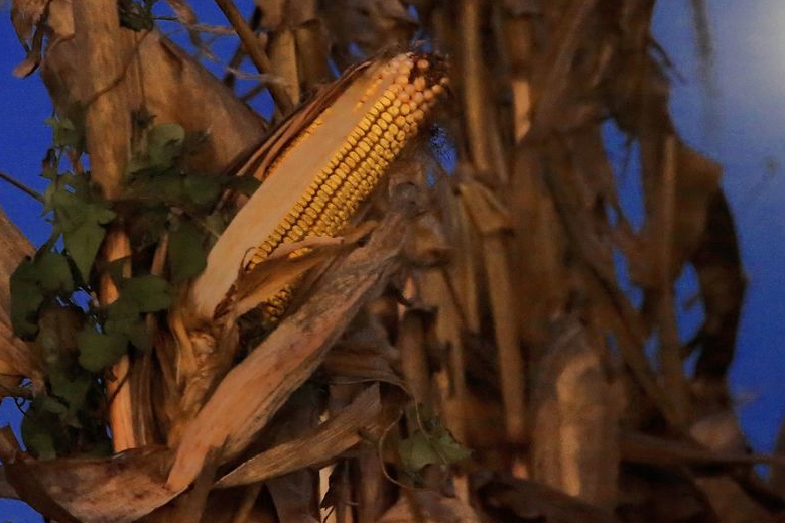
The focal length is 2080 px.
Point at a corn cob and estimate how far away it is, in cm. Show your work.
Location: (321, 168)
Edges: (195, 310), (424, 57)
Apparent size = sqrt((424 - 195)^2 + (310 - 57)^2) = 341 px
True size: about 17.9 cm
Depth = focal length * true size / apparent size = 2080 * 17.9 / 341 = 109.2 cm
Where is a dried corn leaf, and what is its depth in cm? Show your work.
Location: (283, 358)
Edges: (169, 485), (401, 221)
Apparent size = sqrt((401 - 169)^2 + (485 - 221)^2) = 351 px
True size: about 18.1 cm
Depth = focal length * true size / apparent size = 2080 * 18.1 / 351 = 107.3 cm
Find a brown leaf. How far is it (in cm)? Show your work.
Location: (315, 443)
Edges: (215, 486), (382, 408)
Apparent size = sqrt((382 - 215)^2 + (486 - 408)^2) = 184 px
True size: about 9.8 cm
Depth = focal length * true size / apparent size = 2080 * 9.8 / 184 = 110.8 cm
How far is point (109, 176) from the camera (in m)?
1.090
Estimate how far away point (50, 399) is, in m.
1.082
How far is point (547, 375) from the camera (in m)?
1.685
